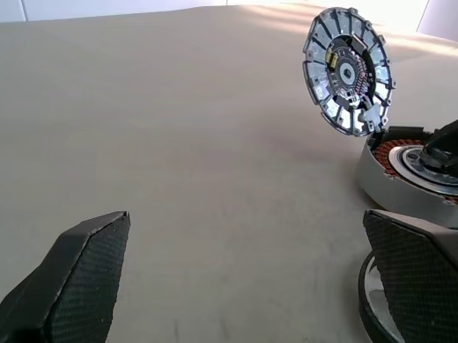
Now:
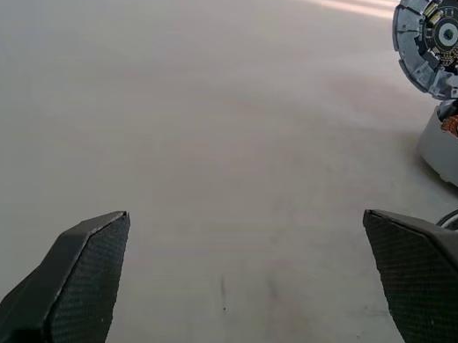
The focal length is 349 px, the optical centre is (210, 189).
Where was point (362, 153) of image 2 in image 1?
[309, 184]
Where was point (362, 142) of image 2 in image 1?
[310, 174]
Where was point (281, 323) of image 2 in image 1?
out of view
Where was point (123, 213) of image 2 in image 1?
on the gripper
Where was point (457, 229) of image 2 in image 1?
hidden
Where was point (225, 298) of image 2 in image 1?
[178, 341]
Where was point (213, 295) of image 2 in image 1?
[167, 339]
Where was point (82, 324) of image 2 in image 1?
on the gripper
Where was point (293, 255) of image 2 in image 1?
[242, 293]
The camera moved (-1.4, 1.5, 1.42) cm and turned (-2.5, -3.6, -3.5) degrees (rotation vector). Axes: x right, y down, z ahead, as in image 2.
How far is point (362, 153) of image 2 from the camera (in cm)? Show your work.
In image 1: (309, 184)
Lens distortion: small
With the camera's turn undone = (309, 184) rotated by (2.5, 3.6, 3.5) degrees = (334, 175)
Disparity in x = 334 − 362 = -28 px
Pixels from centre = 334 − 210 = 124 px
Depth = (focal length × move right − pixels from centre × move ahead) / disparity = (349 × (-1.4) − 124 × 1.42) / (-28) = (-488.6 − 176.08) / (-28) = -664.68 / (-28) = 23.7 cm
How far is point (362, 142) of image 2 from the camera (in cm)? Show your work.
In image 1: (310, 174)
Lens distortion: small
With the camera's turn undone = (310, 174) rotated by (2.5, 3.6, 3.5) degrees = (336, 165)
Disparity in x = 336 − 362 = -26 px
Pixels from centre = 336 − 210 = 126 px
Depth = (focal length × move right − pixels from centre × move ahead) / disparity = (349 × (-1.4) − 126 × 1.42) / (-26) = (-488.6 − 178.92) / (-26) = -667.52 / (-26) = 25.7 cm
